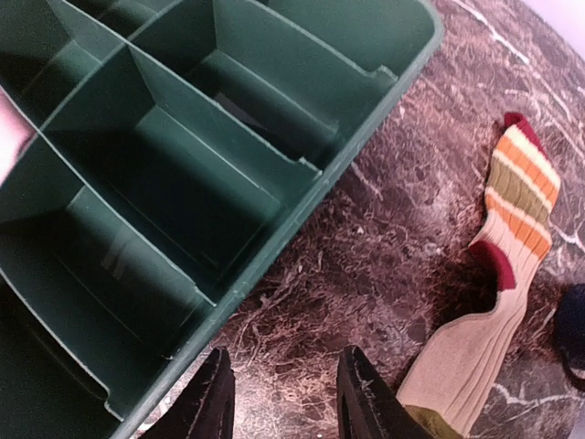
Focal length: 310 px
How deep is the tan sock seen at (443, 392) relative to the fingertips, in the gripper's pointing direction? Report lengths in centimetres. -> 4.8
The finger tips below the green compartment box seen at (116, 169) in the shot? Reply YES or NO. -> YES
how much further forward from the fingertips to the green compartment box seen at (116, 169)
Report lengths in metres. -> 0.108
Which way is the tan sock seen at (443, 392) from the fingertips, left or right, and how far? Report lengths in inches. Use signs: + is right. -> 4.5
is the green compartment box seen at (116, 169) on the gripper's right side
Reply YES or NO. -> NO
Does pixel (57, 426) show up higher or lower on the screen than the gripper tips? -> lower
